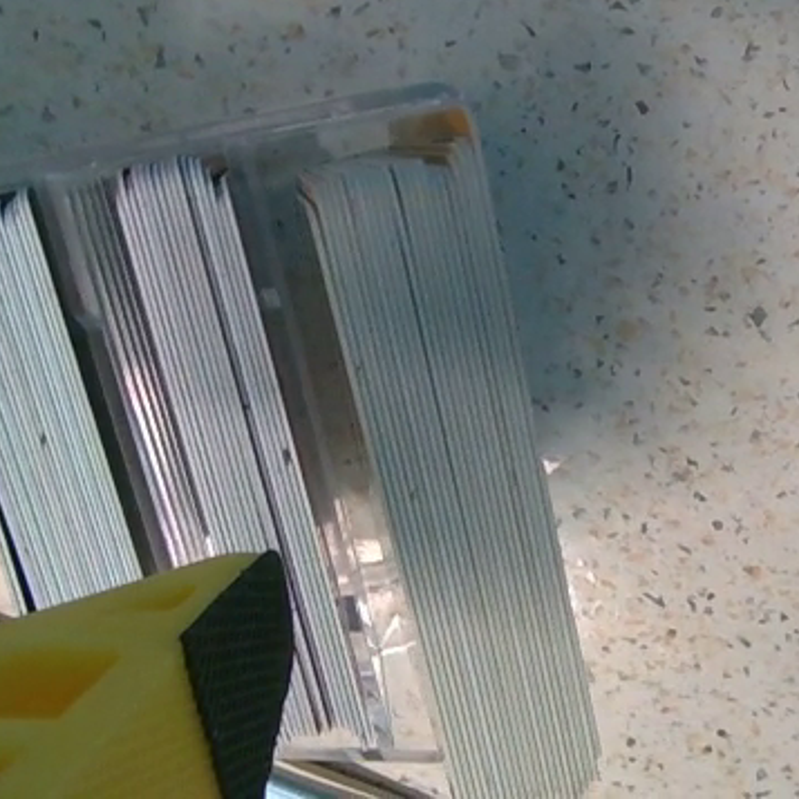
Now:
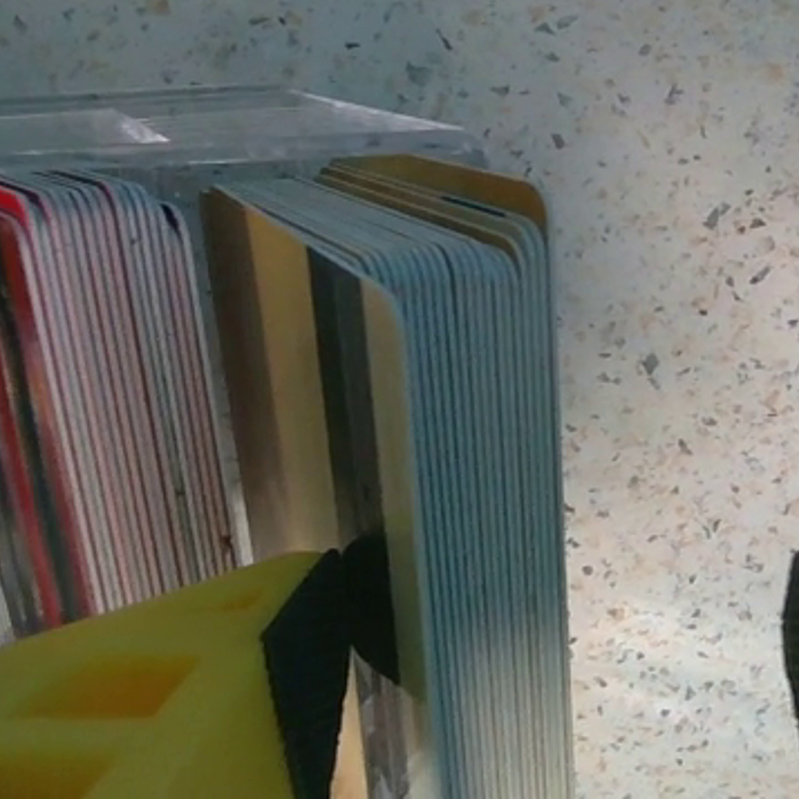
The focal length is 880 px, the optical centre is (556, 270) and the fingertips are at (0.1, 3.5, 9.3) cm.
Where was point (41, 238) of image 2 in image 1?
[129, 204]
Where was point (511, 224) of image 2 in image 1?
[450, 145]
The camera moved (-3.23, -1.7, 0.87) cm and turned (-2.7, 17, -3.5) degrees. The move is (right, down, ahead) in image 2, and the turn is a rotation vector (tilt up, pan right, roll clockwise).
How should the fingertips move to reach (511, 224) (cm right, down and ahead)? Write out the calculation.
In image 1: (450, 145)
Lens distortion: small
Without the rotation = (450, 145) rotated by (2.7, -17, 3.5) degrees = (175, 74)
Disparity in x = 175 - 511 = -336 px
Pixels from centre = 175 - 556 = -381 px
Depth = (focal length * move right - pixels from centre * move ahead) / disparity = (880 * (-3.23) - (-381) * 0.87) / (-336) = (-2842.4 - (-331.47)) / (-336) = -2510.93 / (-336) = 7.5 cm
Right of the camera = (x - centre x) * depth / focal length = (511 - 556) * 7.5 / 880 = -0.4 cm
Down from the camera = (y - centre y) * depth / focal length = (224 - 270) * 7.5 / 880 = -0.4 cm
Offset = (right, down, depth) - fingertips = (-0.4, -0.4, 7.5) - (0.1, 3.5, 9.3) = (-0.5, -3.9, -1.8) cm
Between the fingers? no
